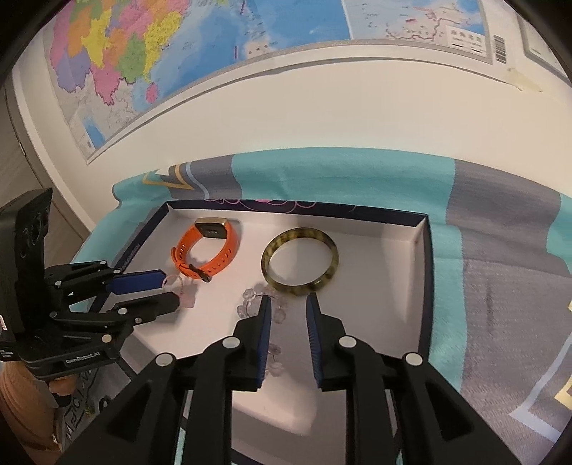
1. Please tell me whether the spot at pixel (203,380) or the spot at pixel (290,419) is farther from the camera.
the spot at pixel (290,419)
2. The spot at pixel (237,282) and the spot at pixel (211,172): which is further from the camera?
the spot at pixel (211,172)
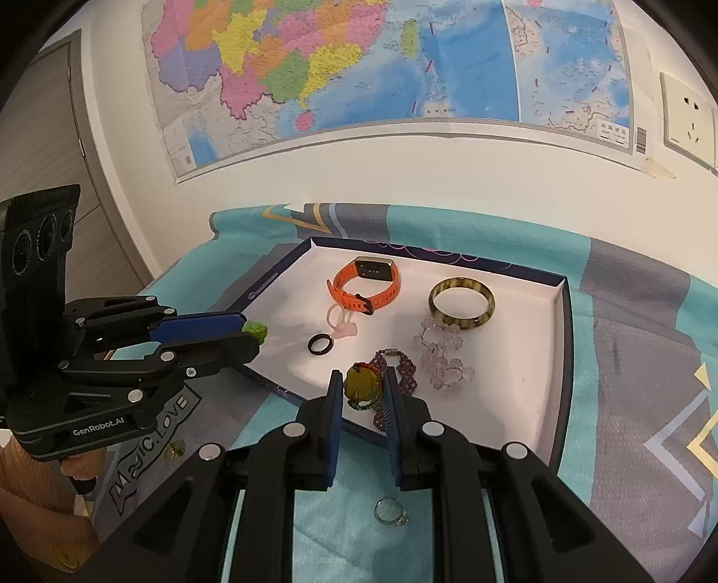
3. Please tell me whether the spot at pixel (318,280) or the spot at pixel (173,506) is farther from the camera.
the spot at pixel (318,280)
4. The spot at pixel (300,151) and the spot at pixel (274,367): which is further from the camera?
the spot at pixel (300,151)
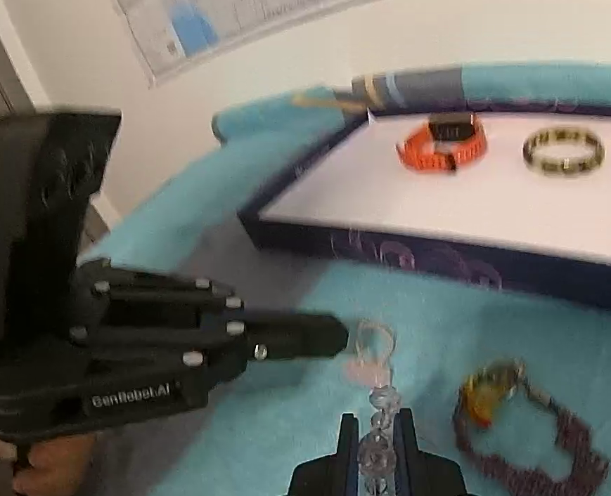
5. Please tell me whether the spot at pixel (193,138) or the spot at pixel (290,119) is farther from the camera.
the spot at pixel (193,138)
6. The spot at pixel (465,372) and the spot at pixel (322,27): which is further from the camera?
the spot at pixel (322,27)
